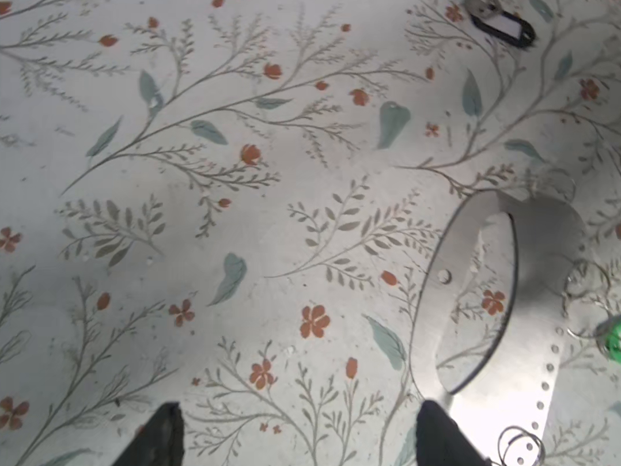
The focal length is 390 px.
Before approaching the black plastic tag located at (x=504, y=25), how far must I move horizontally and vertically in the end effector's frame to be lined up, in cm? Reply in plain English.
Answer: To line the gripper up with the black plastic tag located at (x=504, y=25) in its own frame, it should move 14.9 centimetres to the right and 7.0 centimetres up.
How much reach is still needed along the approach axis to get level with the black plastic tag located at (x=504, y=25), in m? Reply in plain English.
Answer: Counting only the direction the gripper points, the black plastic tag located at (x=504, y=25) is ahead of the jaw tips by 0.232 metres.
